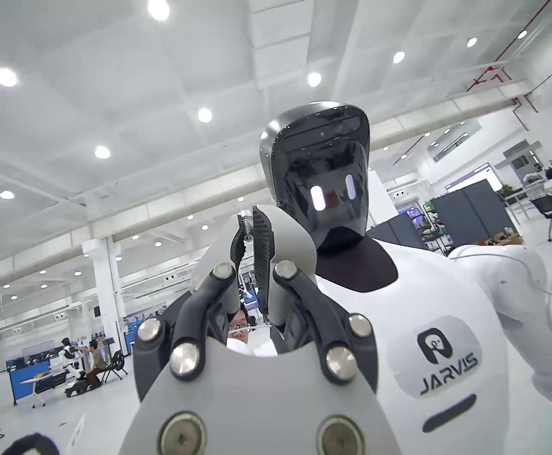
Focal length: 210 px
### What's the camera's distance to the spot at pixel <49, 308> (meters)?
I'd estimate 5.841 meters.

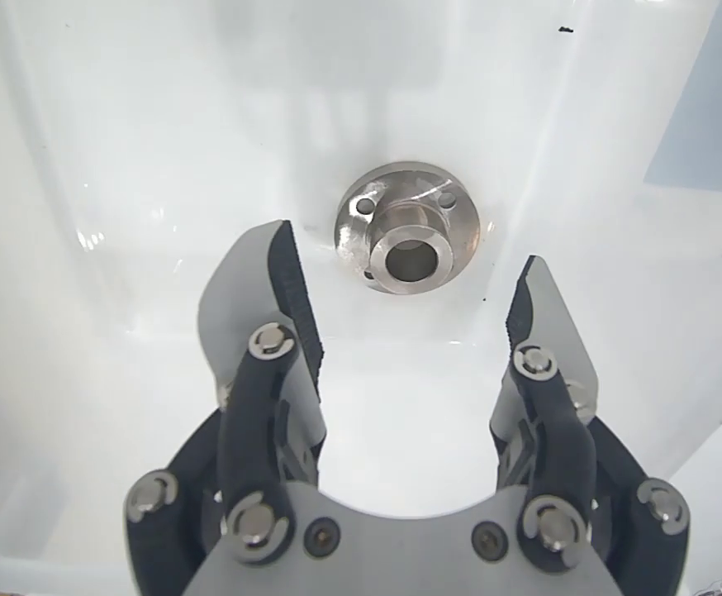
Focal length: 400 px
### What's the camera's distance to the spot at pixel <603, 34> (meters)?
I'd estimate 0.109 meters.

